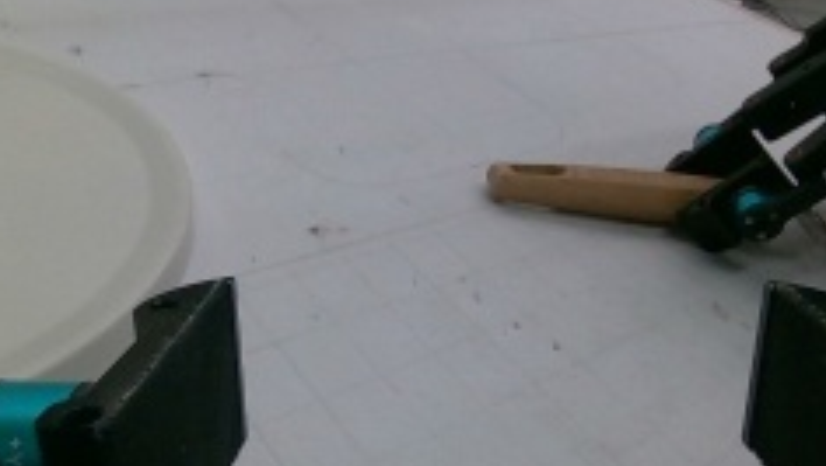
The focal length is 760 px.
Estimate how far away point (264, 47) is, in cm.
36.9
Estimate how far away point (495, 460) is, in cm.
19.9
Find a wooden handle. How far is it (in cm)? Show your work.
Position in the image: (642, 197)
Edges: (487, 180), (692, 201)
Size in pixels = sqrt((692 - 487)^2 + (201 - 180)^2) = 206 px
True size ≈ 8.4 cm
Depth = focal length * true size / size in pixels = 760 * 8.4 / 206 = 31.0 cm
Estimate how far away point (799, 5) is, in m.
3.30
